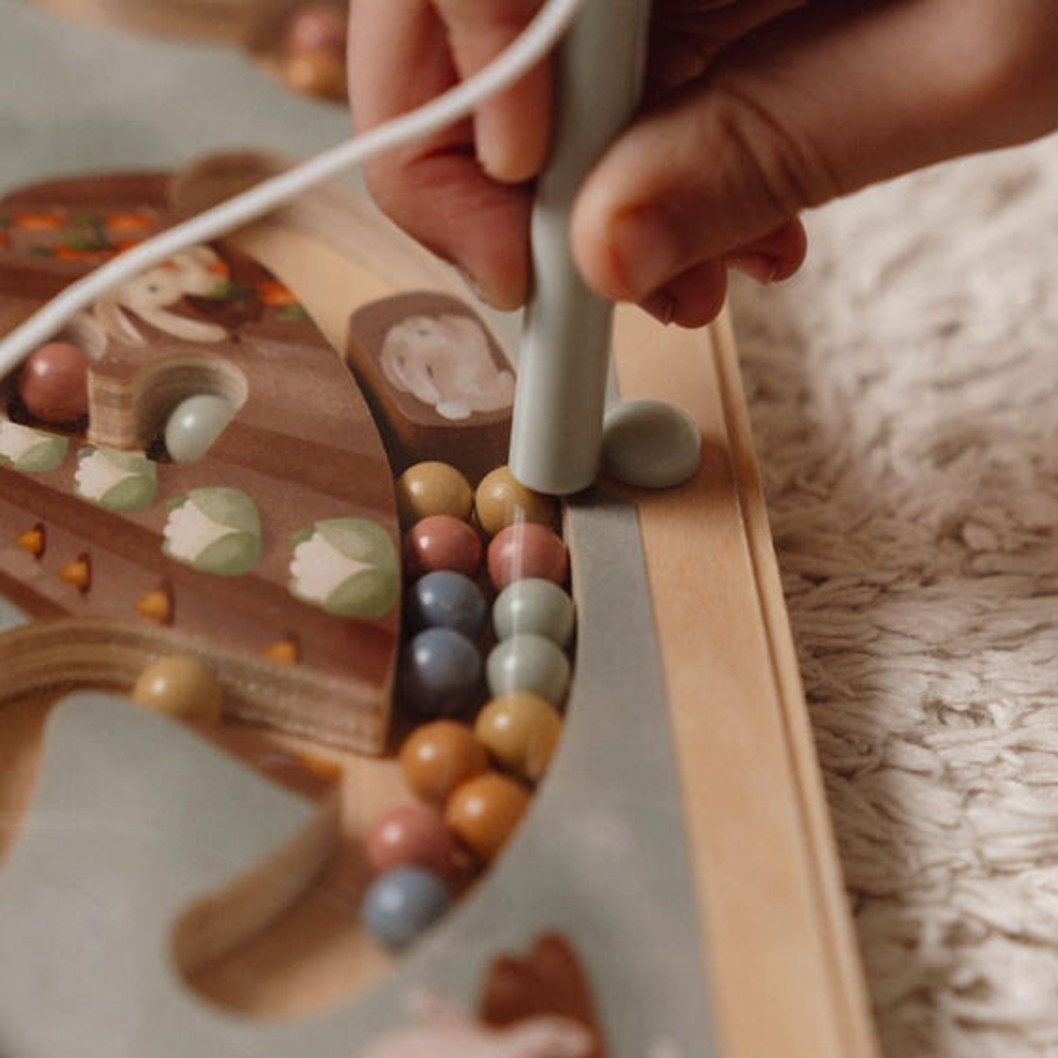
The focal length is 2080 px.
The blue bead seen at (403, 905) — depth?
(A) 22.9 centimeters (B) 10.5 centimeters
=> A
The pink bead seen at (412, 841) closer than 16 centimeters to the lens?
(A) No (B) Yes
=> A
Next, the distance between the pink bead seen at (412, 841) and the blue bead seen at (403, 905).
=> 0.9 centimeters.
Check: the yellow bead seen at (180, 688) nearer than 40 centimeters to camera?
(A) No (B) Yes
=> B
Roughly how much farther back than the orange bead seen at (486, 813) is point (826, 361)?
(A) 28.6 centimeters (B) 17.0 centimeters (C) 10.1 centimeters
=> C
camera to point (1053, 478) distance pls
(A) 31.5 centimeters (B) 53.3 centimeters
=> A
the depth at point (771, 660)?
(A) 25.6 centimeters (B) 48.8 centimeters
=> A
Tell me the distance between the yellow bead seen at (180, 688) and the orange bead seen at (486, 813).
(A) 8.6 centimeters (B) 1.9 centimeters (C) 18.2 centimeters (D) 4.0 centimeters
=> D
